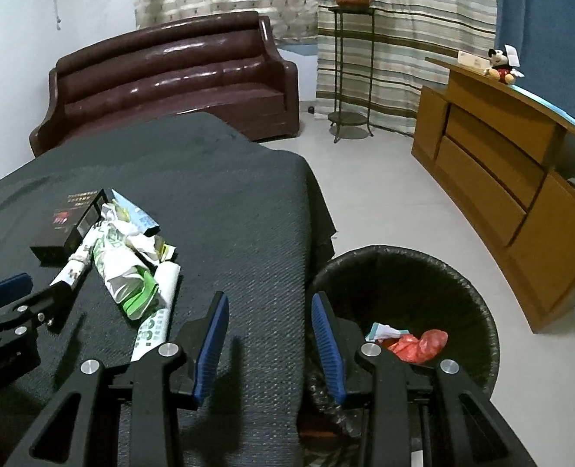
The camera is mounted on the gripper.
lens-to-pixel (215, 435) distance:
9.4 cm.
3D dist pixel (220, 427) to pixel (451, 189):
145.9 cm.
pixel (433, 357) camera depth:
28.5 cm.
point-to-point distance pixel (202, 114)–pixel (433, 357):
59.5 cm.
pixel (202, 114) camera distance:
50.5 cm.
